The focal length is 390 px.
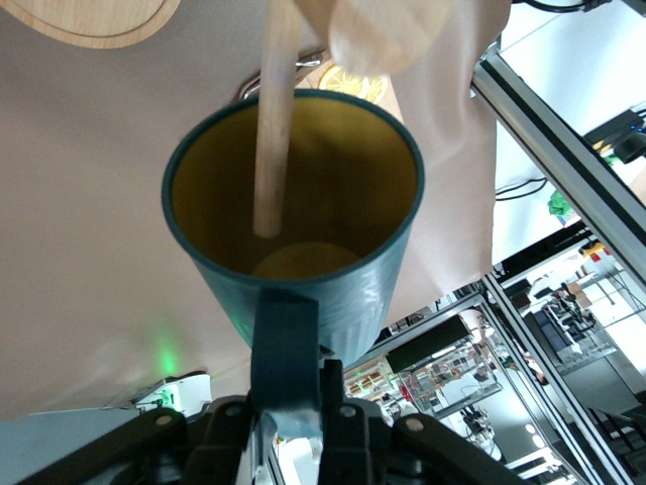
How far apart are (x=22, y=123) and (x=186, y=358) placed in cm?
78.9

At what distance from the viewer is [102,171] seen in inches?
16.78

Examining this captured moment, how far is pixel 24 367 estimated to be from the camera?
0.711 m

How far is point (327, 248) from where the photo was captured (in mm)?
202

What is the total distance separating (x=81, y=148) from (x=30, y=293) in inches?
11.12

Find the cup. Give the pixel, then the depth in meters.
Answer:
[304,293], 0.109 meters

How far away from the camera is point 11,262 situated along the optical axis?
48.3 cm

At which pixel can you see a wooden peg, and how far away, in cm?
[274,132], 12.3 cm

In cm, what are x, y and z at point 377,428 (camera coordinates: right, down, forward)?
(1.5, 5.4, 11.7)

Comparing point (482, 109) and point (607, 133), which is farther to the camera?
point (607, 133)

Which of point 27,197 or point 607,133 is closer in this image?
point 27,197

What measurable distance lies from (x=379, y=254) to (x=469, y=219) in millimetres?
977

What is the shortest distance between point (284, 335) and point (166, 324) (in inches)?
30.74

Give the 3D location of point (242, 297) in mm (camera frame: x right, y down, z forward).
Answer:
(-24, 15, 114)

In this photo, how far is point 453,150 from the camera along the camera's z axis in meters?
0.688

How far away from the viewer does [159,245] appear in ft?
1.889

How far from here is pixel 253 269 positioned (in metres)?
0.195

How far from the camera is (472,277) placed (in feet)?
5.212

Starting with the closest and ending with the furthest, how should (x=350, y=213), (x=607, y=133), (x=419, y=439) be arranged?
(x=419, y=439), (x=350, y=213), (x=607, y=133)
